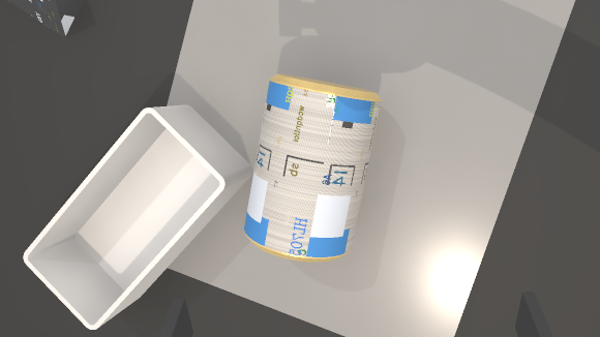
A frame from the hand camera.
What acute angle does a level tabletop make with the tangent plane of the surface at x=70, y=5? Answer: 90°.
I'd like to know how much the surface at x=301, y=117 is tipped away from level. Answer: 6°.
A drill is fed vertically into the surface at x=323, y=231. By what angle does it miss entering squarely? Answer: 35°.
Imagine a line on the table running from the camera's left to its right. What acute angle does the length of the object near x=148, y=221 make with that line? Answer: 48°.
